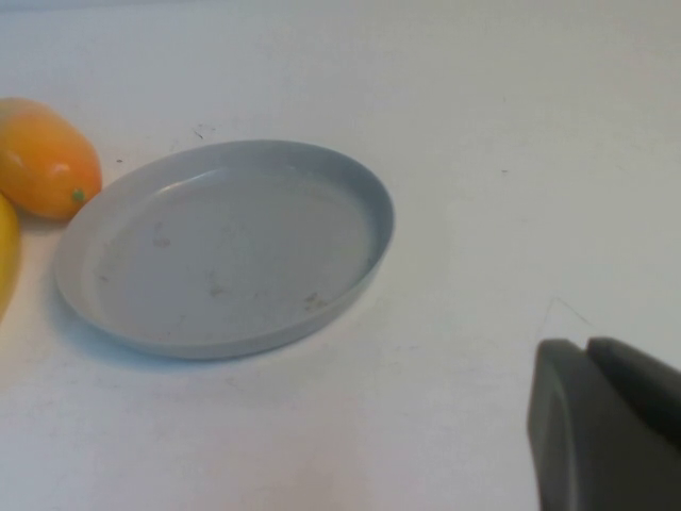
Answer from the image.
Query: How much more distant than pixel x=47, y=491 is the grey plate located at x=351, y=203?
Result: Approx. 13.2 cm
Query: How far into the scene is the loose fruit located at x=43, y=161, counting from the camera?
Result: Approx. 40.1 cm
Query: Can you tell how far pixel x=237, y=433 is from the camera?
Result: Approx. 29.3 cm
Query: Tell me if pixel x=621, y=315 is nearer to the camera than 70 cm. (yes/no)
Result: Yes
Query: what depth is pixel x=330, y=487 at
Result: Approx. 26.9 cm
